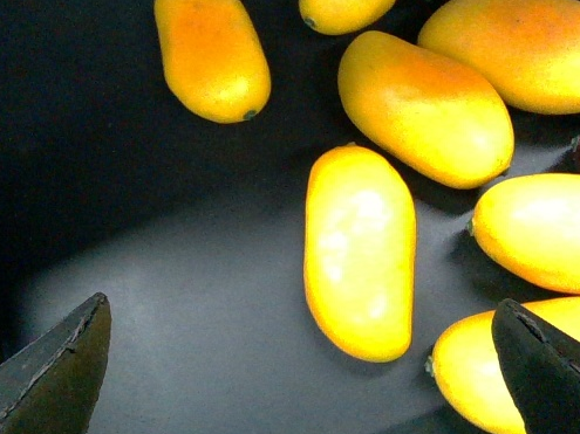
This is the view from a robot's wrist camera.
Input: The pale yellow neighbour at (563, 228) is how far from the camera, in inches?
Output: 8.7 inches
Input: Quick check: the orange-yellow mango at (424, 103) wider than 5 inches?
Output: no
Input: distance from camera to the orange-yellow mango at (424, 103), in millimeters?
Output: 256 millimeters
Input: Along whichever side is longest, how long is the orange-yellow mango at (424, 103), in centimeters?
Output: 11.4 centimeters
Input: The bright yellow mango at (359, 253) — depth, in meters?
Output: 0.237 meters
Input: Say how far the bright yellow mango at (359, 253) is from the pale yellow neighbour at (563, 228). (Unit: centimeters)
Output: 9.7 centimeters
